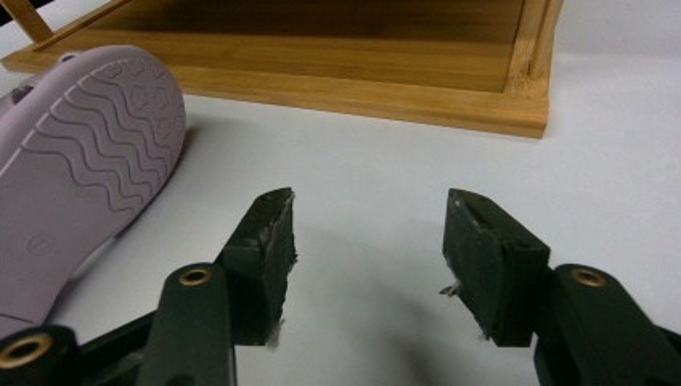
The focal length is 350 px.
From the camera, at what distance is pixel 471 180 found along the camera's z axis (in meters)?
0.15

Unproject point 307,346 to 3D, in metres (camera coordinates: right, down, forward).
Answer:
(-0.011, 0.052, 0.119)

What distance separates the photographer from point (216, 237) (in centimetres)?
15.7

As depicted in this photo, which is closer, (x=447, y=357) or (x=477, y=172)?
(x=447, y=357)

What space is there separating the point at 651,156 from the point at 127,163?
0.23 meters

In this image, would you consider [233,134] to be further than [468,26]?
No

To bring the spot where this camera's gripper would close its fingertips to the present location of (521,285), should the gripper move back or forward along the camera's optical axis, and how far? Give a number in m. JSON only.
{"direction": "back", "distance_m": 0.043}

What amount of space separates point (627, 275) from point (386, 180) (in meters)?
0.09

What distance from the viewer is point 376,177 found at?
16.5 cm

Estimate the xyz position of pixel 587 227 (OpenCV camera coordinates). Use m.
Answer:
(0.093, 0.013, 0.130)

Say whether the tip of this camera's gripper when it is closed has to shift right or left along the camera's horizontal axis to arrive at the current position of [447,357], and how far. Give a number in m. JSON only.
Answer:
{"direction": "right", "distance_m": 0.025}

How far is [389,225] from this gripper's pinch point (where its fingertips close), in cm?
3.6

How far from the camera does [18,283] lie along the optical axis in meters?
0.12

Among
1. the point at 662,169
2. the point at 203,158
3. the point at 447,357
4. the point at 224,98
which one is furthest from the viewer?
the point at 224,98

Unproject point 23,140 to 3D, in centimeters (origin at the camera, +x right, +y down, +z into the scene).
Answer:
(-10.8, -1.8, 11.8)

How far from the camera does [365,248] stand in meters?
0.14

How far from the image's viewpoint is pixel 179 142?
0.627 ft

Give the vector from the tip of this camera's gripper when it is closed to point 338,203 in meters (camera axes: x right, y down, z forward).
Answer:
(-0.010, -0.002, 0.046)

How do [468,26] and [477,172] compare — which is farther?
[468,26]

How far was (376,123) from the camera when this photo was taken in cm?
19.0

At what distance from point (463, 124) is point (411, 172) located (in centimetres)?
3.9

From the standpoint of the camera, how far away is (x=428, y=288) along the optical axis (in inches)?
4.93

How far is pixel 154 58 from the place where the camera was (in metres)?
0.17

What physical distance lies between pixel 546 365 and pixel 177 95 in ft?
0.63

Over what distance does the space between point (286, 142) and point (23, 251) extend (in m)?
0.12

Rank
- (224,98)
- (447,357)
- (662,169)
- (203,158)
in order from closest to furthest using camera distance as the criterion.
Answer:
(447,357) < (662,169) < (203,158) < (224,98)
